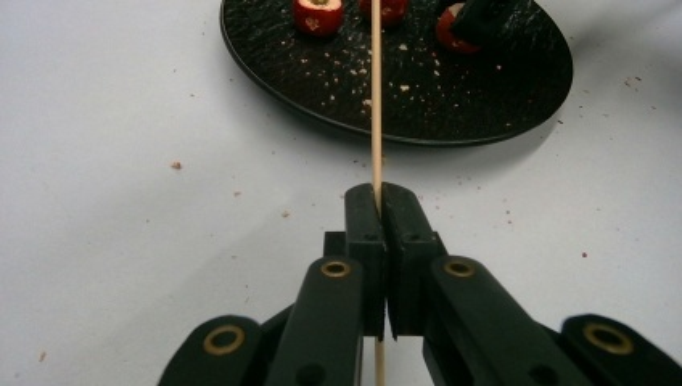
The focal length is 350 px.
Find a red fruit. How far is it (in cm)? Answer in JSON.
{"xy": [309, 18], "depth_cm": 19.8}
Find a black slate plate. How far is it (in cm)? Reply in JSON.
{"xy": [462, 100], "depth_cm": 18.9}
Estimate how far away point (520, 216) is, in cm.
16.4
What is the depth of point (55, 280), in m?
0.127
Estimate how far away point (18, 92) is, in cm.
17.5
